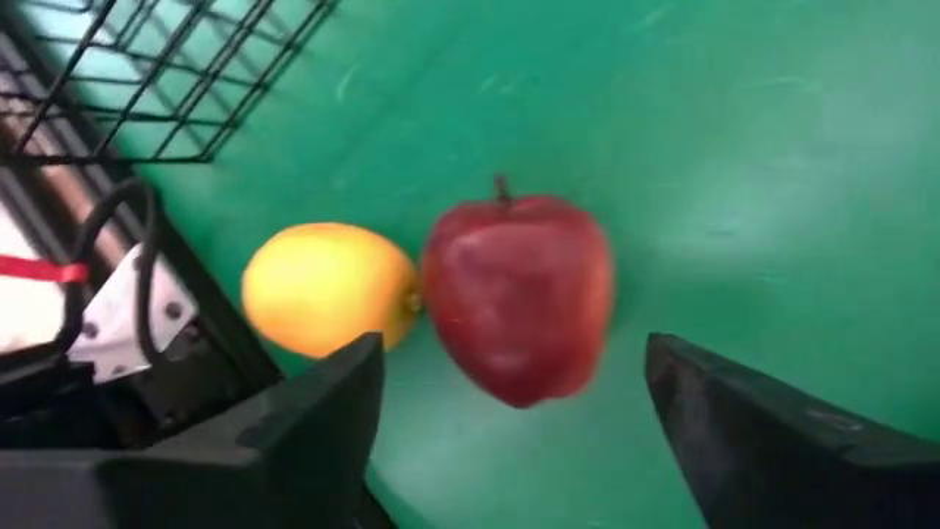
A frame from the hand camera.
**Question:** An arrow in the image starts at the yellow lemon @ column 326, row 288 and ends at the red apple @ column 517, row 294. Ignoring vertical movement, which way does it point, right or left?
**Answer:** right

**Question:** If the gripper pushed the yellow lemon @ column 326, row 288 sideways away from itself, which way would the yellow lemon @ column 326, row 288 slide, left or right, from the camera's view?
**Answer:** left

